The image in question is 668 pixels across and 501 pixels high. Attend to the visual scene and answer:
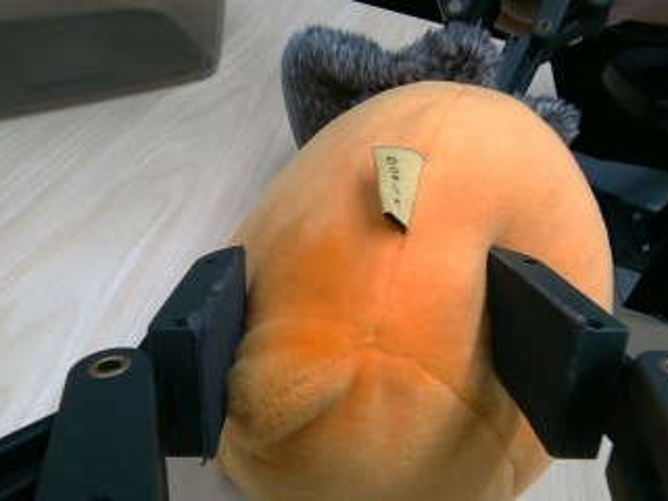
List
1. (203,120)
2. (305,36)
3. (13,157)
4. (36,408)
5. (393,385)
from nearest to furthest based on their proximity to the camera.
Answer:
(393,385) < (36,408) < (305,36) < (13,157) < (203,120)

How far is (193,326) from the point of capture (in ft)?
0.219

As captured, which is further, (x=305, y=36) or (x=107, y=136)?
(x=107, y=136)

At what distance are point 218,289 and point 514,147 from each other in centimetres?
6.9

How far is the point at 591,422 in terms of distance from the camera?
7.0 cm

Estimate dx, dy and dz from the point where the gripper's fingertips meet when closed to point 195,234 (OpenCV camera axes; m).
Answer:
(-0.076, -0.014, 0.108)

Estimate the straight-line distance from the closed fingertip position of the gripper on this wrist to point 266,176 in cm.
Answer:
16.0

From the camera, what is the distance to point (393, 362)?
0.259ft

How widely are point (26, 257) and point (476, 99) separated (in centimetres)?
19.6

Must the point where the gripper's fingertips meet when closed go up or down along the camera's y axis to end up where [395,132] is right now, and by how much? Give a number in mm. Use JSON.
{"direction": "up", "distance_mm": 32}

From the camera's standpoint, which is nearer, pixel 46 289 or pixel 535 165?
pixel 535 165

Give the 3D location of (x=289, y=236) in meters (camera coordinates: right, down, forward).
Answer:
(-0.009, -0.003, 0.092)

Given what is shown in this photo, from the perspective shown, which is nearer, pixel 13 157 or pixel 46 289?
pixel 46 289

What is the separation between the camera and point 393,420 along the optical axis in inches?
3.03

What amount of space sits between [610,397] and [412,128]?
61 millimetres

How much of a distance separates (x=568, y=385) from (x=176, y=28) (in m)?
0.293

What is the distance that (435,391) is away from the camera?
7.9cm

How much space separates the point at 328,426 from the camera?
7.6 cm

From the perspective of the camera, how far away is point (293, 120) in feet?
0.653

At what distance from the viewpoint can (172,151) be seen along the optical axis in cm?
25.8

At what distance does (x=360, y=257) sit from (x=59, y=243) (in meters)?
0.176

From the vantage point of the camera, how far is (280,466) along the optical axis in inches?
3.13

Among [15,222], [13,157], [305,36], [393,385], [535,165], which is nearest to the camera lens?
[393,385]

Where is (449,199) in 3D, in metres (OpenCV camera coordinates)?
(0.023, -0.010, 0.090)

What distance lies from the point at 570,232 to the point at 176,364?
8.5 centimetres

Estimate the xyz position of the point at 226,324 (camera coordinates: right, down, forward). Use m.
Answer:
(-0.019, 0.013, 0.080)

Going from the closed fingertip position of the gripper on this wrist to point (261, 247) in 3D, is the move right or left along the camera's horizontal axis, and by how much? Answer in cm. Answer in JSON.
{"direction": "left", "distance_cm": 2.3}
